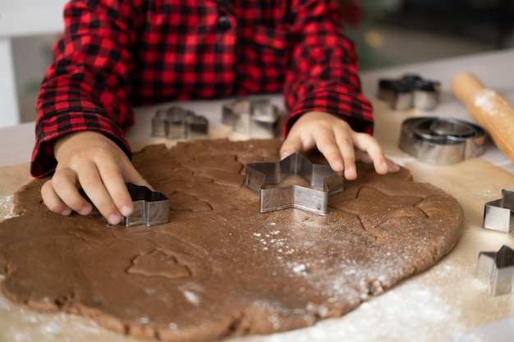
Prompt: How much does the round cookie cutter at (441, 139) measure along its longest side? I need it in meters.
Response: 0.083 meters.

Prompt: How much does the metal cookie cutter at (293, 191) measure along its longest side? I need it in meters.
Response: 0.084 meters.

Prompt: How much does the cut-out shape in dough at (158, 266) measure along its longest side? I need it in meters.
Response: 0.043 meters.

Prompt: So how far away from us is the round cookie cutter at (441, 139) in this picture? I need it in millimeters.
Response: 954 millimeters.

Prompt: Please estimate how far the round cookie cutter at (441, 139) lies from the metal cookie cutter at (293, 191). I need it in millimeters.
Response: 222 millimeters.

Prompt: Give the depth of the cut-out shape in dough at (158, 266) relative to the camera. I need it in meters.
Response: 0.713 meters.

